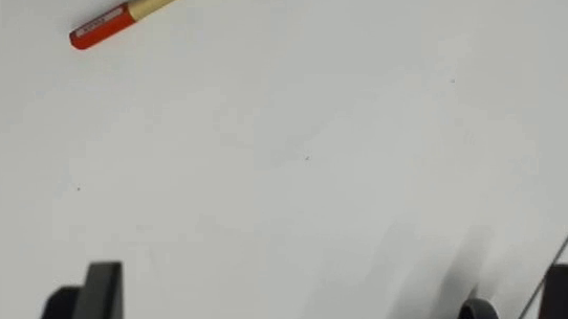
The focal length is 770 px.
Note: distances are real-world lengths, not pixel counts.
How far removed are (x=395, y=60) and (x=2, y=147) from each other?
0.982 feet

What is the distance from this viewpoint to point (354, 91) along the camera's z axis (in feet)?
1.758

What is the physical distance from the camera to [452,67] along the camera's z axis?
1.720 feet

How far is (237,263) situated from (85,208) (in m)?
0.126

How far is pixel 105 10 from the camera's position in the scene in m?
0.534

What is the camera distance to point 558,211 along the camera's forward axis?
1.796 feet

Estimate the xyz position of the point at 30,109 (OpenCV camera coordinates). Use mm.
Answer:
(-190, -38, 563)

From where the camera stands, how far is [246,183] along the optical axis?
0.564 meters

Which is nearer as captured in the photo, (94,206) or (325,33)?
(325,33)

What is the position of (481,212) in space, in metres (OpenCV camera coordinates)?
(0.135, 0.038, 0.553)

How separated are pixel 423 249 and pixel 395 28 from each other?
6.28 inches

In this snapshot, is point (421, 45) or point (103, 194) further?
point (103, 194)

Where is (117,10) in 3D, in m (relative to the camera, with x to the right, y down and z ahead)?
(-0.114, -0.102, 0.522)

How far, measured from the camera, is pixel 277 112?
545mm

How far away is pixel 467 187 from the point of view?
0.548 meters

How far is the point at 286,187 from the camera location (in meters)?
0.562

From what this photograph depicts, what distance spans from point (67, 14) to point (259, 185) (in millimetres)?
184

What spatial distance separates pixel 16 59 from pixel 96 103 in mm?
68

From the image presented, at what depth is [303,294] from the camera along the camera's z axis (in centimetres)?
58.8

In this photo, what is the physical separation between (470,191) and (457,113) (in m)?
0.057
